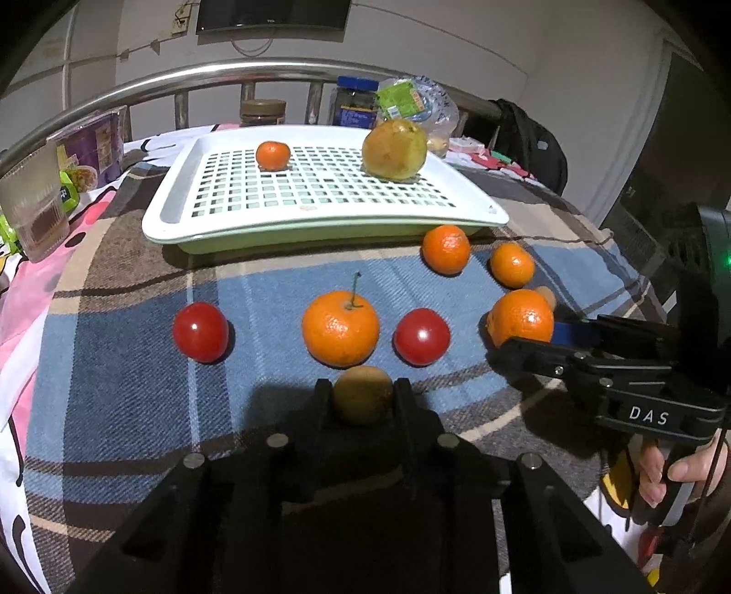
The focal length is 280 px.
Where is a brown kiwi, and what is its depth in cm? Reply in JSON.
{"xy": [363, 400], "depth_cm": 11.0}
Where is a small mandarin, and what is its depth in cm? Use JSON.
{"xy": [273, 156], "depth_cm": 24.0}
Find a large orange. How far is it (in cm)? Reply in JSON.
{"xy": [521, 318], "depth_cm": 14.4}
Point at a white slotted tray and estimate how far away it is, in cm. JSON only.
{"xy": [320, 215], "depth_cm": 16.7}
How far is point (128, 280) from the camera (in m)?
0.147
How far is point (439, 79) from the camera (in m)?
1.262
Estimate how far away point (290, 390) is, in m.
0.131
